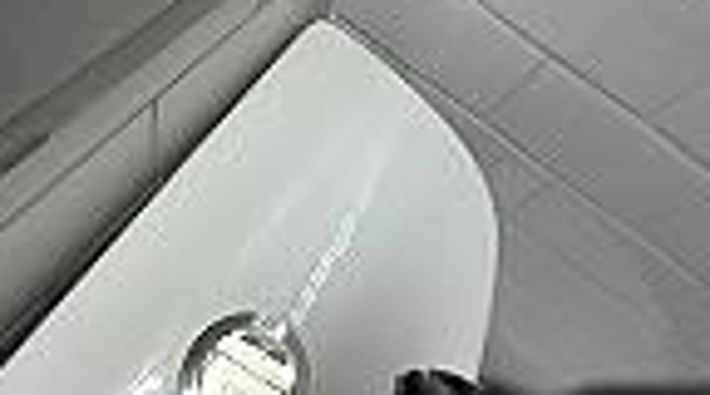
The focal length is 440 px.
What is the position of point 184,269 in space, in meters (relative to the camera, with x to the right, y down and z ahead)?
(-0.089, 0.037, 0.226)

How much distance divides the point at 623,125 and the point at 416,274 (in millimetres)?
192

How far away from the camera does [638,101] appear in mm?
303

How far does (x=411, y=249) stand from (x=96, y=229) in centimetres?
17.9

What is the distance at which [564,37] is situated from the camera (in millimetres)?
302

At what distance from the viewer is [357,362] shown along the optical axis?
219 millimetres

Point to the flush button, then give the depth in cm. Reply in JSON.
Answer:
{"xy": [244, 382], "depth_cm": 19.8}

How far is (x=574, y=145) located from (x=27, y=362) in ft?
1.225

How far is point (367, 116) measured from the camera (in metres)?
0.299

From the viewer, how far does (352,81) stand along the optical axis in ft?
1.011

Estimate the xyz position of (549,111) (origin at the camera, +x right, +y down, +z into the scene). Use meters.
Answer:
(0.147, -0.065, 0.340)

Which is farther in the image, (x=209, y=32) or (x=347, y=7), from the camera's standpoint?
(x=347, y=7)

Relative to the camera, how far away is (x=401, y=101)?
31.2cm

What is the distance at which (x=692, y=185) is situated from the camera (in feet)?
1.053

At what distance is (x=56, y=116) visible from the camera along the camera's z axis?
0.150 m

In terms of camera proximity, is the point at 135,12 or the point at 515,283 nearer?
the point at 135,12

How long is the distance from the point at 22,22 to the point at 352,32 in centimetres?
29.7

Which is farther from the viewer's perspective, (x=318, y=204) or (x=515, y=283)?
(x=515, y=283)
